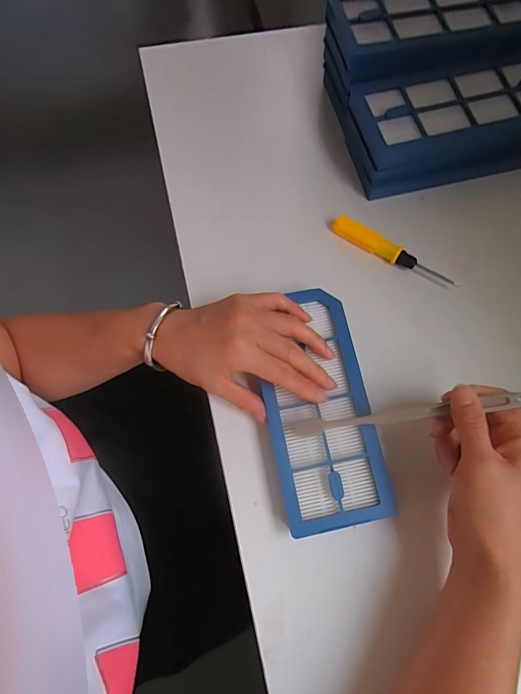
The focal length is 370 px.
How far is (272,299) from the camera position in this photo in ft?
1.076

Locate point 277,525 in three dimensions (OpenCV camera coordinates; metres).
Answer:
(0.014, 0.149, 0.290)

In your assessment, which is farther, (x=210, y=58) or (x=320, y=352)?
(x=210, y=58)

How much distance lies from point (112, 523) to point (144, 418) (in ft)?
0.672

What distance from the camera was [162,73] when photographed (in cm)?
49.1

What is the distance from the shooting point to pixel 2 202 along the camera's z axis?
1.357 m

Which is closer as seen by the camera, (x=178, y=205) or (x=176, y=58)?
(x=178, y=205)

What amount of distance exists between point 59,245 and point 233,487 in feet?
4.159

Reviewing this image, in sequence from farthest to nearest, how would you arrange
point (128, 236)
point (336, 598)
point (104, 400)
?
1. point (128, 236)
2. point (104, 400)
3. point (336, 598)

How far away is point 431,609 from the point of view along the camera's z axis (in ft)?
0.781

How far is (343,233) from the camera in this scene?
1.257 ft

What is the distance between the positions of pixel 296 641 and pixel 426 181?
0.449 m

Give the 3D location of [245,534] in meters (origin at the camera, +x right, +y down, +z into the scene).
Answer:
(-0.013, 0.157, 0.293)

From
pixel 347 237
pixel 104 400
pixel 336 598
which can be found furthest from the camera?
pixel 104 400

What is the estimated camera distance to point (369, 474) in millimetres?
290

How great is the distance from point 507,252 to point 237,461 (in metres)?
0.340

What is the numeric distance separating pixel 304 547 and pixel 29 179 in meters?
1.528

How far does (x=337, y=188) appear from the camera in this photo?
41.1cm

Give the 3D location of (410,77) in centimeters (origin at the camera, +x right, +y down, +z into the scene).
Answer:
(14.9, -26.3, 38.7)

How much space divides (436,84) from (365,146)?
0.098 metres

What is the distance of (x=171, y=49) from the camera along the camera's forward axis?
0.483 m

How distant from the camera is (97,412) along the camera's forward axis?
18.97 inches
